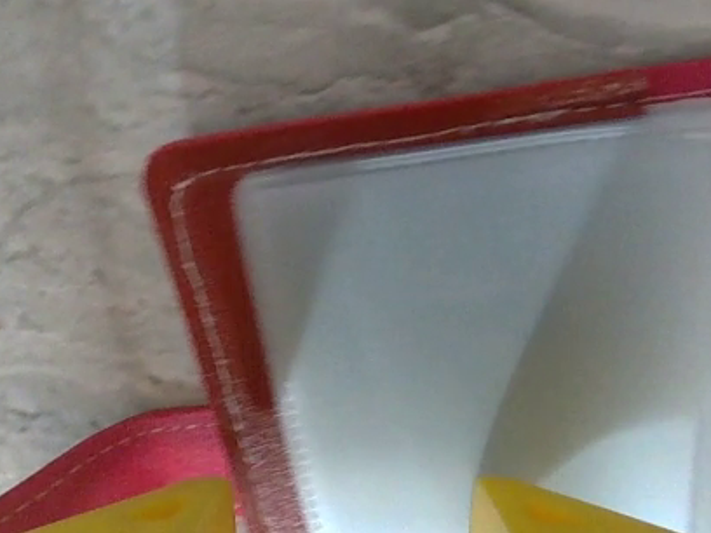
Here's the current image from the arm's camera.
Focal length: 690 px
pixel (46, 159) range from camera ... 0.088 m
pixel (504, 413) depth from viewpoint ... 0.090 m
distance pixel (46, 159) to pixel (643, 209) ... 0.075 m
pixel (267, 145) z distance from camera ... 0.079 m
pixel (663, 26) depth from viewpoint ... 0.075 m
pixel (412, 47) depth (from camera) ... 0.078 m
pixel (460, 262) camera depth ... 0.082 m
